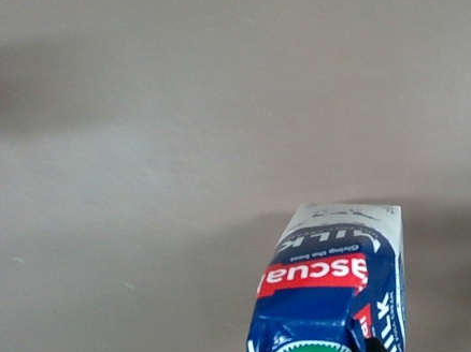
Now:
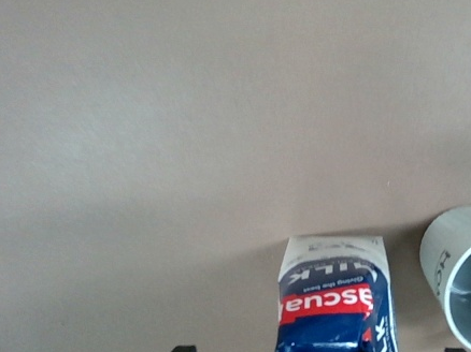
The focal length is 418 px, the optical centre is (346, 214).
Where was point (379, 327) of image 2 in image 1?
moved
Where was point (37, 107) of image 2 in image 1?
[235, 132]
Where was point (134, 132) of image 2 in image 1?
[317, 155]
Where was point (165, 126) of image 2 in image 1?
[344, 151]
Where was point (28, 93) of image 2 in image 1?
[229, 120]
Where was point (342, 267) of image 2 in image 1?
moved
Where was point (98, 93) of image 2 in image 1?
[289, 122]
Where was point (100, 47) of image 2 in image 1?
[296, 83]
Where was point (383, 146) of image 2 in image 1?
out of view
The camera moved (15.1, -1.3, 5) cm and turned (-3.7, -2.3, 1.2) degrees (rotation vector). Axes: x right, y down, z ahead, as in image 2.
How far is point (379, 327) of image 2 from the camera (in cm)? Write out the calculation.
Match in image 1: it moved, so can't triangulate
Estimated depth ≈ 17.3 cm
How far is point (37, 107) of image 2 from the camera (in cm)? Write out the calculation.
Match in image 1: (235, 132)
Lens distortion: small
With the camera's turn undone = (235, 132) rotated by (3.7, 2.3, -1.2) degrees = (249, 107)
Disparity in x = 249 - 37 = 212 px
Pixels from centre = 249 - 346 = -97 px
Depth = (focal length × move right - pixels from centre × move ahead) / disparity = (418 × 15.1 - (-97) × 5) / 212 = (6311.8 - (-485)) / 212 = 6796.8 / 212 = 32.1 cm
